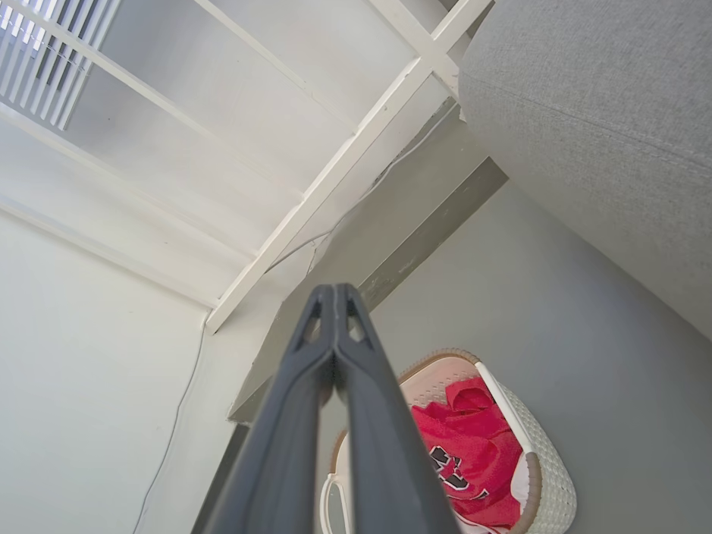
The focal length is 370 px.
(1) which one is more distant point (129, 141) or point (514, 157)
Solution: point (129, 141)
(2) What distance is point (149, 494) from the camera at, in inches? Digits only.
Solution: 35.3
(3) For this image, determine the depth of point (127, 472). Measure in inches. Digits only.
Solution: 34.2
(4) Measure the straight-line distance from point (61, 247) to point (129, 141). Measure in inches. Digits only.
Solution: 12.8
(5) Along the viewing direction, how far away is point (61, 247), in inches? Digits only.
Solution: 32.5
